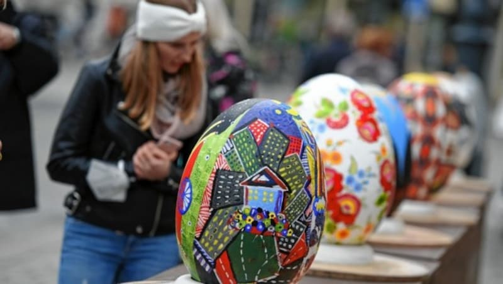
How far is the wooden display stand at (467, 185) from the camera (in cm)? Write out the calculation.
Endpoints: (447, 182), (493, 188)
Actual size: about 37.4 cm
Size in the image = sqrt((493 - 447)^2 + (188 - 182)^2) = 46 px
Focal length: about 1080 px
Distance from the camera = focal length * actual size / size in the image = 1080 * 37.4 / 46 = 878.1 cm
